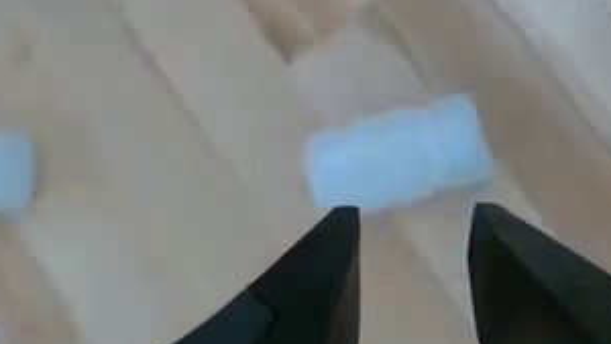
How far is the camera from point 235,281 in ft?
0.896

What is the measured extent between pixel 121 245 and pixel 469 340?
5.80 inches

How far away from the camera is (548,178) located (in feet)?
0.779

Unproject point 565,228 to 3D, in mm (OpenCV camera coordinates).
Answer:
(95, 21, 237)

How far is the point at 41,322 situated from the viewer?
29.8 centimetres

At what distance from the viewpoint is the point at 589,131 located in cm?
23.3

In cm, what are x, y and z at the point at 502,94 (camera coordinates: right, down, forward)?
(7.4, -2.9, 24.1)

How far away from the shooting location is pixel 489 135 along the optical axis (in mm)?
243

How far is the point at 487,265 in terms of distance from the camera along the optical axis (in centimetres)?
9.3

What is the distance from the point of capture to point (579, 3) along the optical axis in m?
0.232

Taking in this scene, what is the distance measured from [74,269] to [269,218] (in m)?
0.091

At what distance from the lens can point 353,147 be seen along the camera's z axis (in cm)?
25.7

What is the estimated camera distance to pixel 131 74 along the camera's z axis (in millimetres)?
282

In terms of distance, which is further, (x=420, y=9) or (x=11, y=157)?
(x=11, y=157)

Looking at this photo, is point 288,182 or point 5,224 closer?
point 288,182

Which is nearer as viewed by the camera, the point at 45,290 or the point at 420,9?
the point at 420,9

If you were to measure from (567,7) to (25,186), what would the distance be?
0.743 ft

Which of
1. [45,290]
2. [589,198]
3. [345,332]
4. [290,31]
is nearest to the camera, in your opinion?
[345,332]

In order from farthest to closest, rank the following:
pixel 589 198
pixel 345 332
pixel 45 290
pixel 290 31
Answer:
1. pixel 45 290
2. pixel 290 31
3. pixel 589 198
4. pixel 345 332

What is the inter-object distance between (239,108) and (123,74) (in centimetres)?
5.5

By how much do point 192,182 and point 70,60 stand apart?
0.078m

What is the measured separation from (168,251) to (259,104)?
72 millimetres

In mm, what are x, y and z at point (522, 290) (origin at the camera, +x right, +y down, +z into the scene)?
(26, 14, 79)
